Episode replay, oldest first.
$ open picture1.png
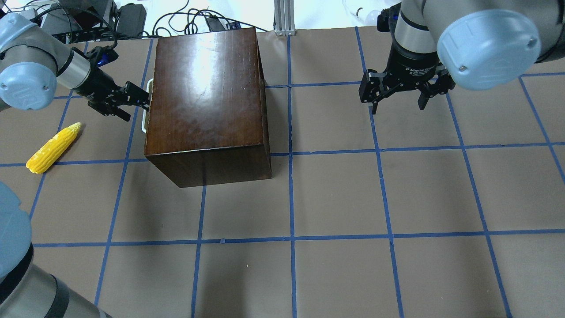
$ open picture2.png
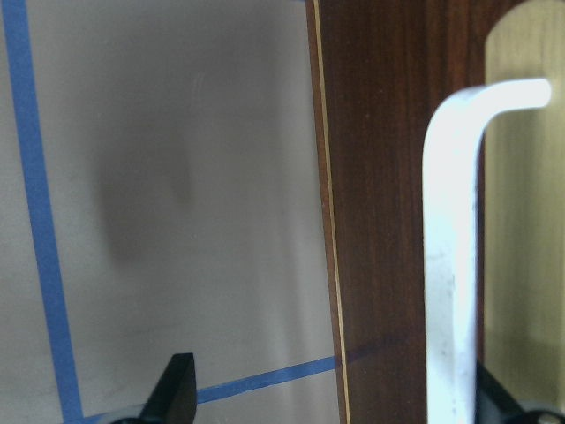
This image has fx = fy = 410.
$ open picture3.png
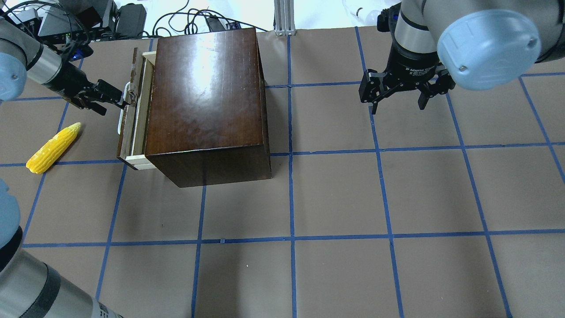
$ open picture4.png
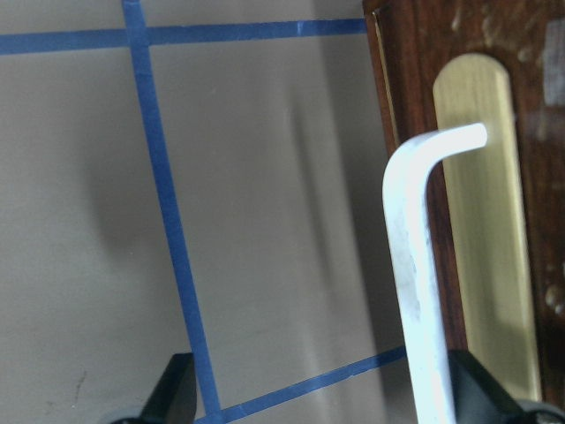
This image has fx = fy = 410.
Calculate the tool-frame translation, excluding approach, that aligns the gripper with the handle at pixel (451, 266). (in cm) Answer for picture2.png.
right 3.8cm, up 4.6cm
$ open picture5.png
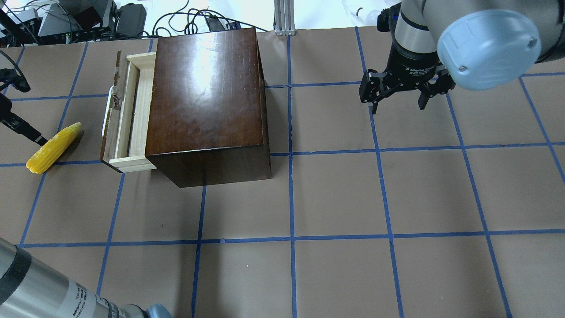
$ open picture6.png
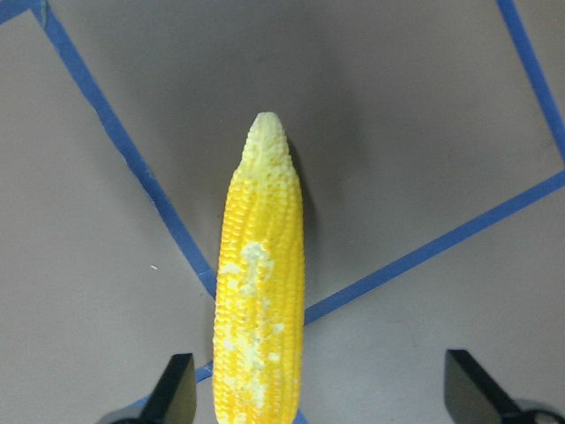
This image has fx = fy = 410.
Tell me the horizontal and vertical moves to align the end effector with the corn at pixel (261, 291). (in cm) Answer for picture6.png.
left 2.5cm, up 1.0cm
